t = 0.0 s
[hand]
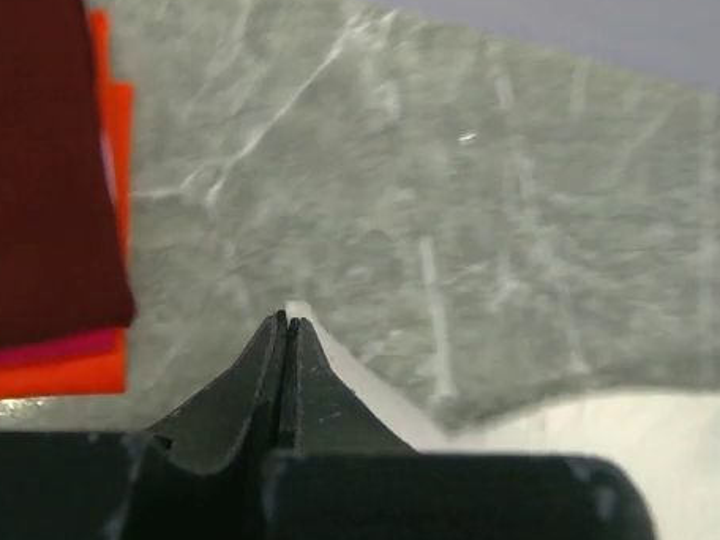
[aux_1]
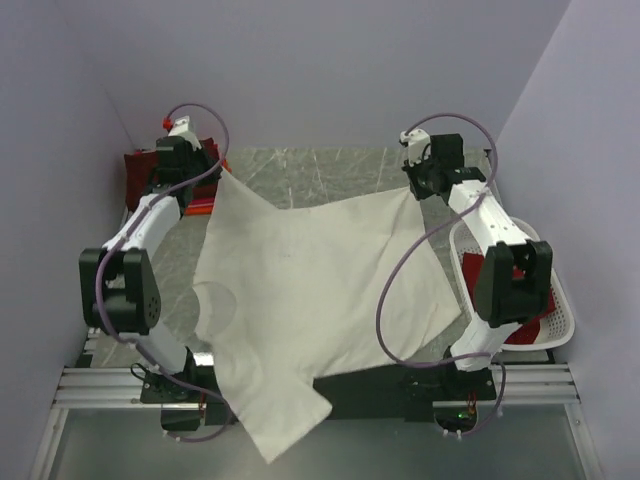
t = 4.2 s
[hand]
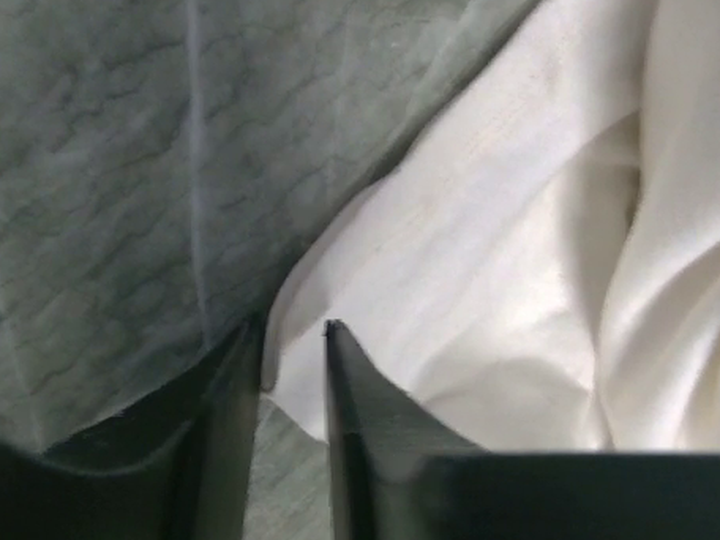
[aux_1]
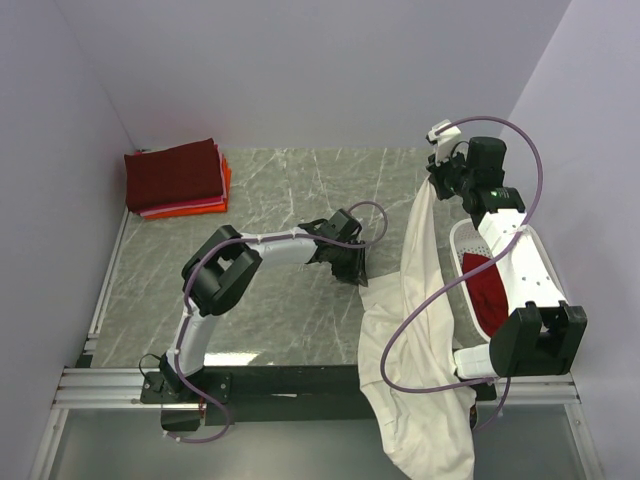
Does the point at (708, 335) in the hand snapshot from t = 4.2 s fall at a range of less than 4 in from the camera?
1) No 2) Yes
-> 1
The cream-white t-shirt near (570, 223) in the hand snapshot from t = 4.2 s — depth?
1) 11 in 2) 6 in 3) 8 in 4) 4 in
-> 3
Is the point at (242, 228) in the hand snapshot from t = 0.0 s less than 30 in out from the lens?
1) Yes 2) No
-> 1
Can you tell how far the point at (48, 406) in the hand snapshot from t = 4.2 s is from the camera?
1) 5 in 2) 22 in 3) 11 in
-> 1
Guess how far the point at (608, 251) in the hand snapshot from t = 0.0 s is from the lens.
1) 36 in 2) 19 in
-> 2
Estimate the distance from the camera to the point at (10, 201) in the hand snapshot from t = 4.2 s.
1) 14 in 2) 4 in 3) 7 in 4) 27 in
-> 2
